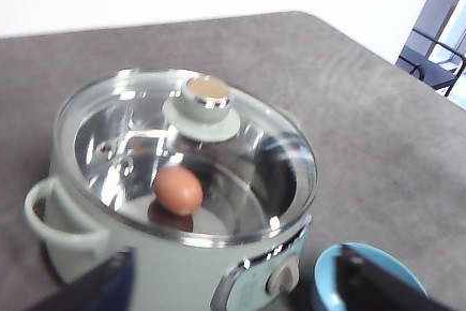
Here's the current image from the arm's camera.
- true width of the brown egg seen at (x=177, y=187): 1.9 in
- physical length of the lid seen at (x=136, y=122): 9.2 in
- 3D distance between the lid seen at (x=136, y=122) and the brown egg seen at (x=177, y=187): 3.0 in
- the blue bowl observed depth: 19.2 in
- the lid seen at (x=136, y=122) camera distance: 19.2 in
